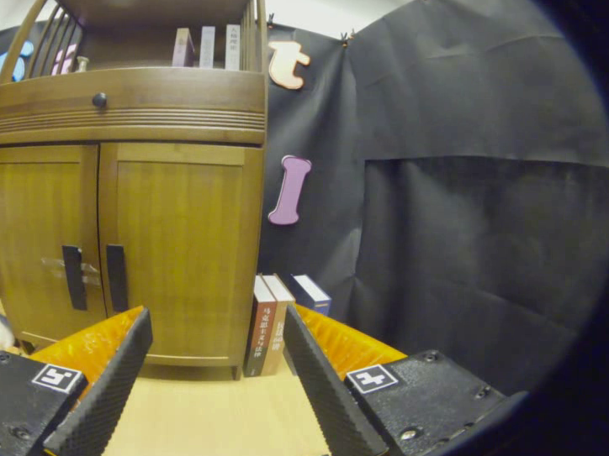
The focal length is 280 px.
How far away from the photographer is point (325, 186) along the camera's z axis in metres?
1.139

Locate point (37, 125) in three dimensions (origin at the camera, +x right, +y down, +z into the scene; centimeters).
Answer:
(-44.4, -20.2, 25.3)

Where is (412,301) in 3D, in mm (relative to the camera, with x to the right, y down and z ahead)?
(412, 300, 894)

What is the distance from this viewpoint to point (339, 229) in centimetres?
120.3

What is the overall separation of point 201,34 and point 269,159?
0.587m

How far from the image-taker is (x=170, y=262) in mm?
414

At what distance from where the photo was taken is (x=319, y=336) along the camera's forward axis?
0.429 ft

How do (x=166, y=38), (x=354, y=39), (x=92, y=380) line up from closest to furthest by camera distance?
(x=92, y=380), (x=166, y=38), (x=354, y=39)

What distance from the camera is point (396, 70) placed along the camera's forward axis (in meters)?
0.829

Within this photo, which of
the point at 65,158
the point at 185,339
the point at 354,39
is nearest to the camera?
the point at 65,158

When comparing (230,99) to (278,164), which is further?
(278,164)

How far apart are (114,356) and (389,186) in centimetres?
105.7

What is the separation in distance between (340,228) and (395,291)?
409mm

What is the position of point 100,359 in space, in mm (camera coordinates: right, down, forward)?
(-78, 68, 76)

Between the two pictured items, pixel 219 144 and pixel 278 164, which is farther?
pixel 278 164

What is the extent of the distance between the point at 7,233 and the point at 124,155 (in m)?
0.313

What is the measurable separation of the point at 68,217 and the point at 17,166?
0.162 meters

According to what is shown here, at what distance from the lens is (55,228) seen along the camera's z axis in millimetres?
315

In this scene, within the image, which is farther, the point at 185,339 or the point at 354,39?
the point at 354,39

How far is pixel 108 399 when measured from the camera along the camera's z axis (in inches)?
2.36

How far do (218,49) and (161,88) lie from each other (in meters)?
0.402

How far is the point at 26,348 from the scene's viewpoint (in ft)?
1.081

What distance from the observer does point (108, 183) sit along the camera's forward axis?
342mm
